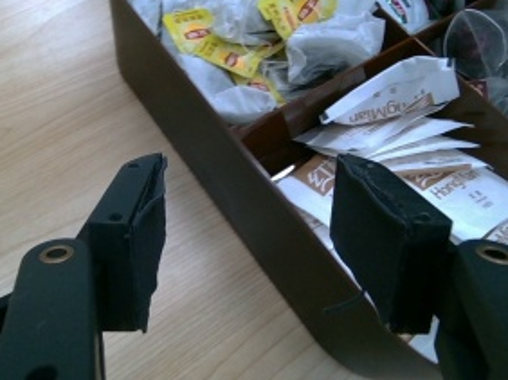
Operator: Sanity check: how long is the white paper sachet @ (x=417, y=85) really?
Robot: around 5.8 cm
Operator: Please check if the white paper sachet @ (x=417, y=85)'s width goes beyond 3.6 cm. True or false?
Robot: false
